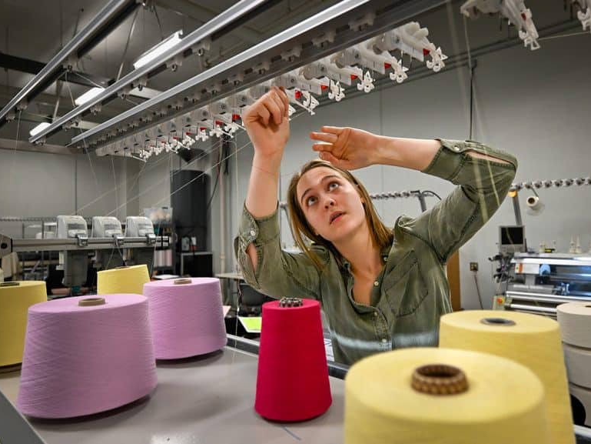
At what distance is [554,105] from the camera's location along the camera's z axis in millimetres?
3089

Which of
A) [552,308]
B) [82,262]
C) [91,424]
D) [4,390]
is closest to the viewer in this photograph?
[91,424]

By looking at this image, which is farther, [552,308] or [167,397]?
[552,308]

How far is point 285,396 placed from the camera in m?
0.66

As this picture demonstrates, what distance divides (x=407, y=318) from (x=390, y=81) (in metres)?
3.56

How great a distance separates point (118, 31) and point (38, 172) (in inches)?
147

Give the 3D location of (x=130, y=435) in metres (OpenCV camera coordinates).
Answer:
(-0.28, 0.37, 0.69)

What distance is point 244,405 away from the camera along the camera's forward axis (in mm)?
762

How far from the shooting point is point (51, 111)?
3760 millimetres

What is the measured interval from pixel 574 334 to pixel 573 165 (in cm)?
254

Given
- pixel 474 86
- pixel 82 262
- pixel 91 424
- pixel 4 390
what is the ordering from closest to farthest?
pixel 91 424 < pixel 4 390 < pixel 82 262 < pixel 474 86

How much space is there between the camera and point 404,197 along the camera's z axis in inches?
146

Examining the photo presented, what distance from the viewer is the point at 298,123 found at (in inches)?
195

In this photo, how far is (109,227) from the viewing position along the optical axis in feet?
7.67

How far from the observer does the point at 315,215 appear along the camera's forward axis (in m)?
0.95

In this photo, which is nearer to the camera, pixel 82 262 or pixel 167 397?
pixel 167 397

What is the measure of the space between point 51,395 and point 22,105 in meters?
1.45

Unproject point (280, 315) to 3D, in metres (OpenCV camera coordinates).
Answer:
(-0.02, 0.16, 0.66)

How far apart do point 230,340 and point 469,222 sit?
0.80m

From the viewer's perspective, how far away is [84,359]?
758mm

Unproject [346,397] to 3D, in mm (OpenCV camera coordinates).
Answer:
(40, 137, 299)

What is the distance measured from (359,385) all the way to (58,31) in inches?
209

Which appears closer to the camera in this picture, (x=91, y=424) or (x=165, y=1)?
(x=91, y=424)
